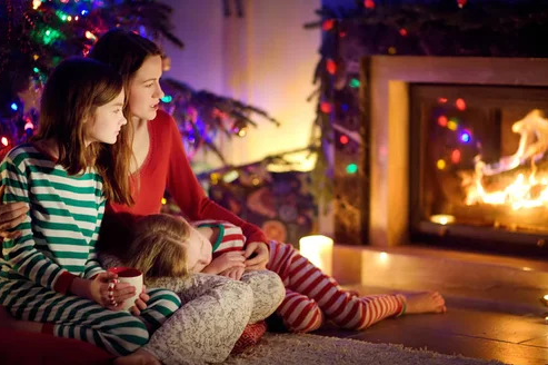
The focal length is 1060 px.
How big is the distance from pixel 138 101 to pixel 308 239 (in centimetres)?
120

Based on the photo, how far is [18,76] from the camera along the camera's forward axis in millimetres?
3919

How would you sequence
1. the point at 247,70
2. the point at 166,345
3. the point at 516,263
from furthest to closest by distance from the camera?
the point at 247,70 > the point at 516,263 > the point at 166,345

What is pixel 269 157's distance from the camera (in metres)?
4.96

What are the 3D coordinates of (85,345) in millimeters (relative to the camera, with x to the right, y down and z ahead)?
(-520, 448, 2922)

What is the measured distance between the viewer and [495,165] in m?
4.45

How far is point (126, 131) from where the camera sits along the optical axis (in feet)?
11.1

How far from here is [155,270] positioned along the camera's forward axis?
3.20 meters

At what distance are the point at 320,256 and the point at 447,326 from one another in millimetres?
713

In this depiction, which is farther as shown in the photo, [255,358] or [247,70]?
[247,70]

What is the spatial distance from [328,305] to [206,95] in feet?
4.33

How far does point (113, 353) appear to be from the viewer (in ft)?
9.73

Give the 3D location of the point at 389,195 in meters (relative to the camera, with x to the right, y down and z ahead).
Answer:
(0.50, 0.06, 4.58)

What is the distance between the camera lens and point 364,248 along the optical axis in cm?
457

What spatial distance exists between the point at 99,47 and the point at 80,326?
923 mm

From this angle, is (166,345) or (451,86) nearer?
(166,345)

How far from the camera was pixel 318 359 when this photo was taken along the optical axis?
10.4ft

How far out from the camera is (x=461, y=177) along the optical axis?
4.58 meters

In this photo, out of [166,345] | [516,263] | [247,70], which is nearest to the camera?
[166,345]

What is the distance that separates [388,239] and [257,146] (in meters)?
1.06

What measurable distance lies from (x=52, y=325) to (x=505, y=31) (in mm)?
2072

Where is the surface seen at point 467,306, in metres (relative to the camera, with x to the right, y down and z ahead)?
(0.75, 0.48, 4.10)

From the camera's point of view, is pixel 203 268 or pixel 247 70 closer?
pixel 203 268
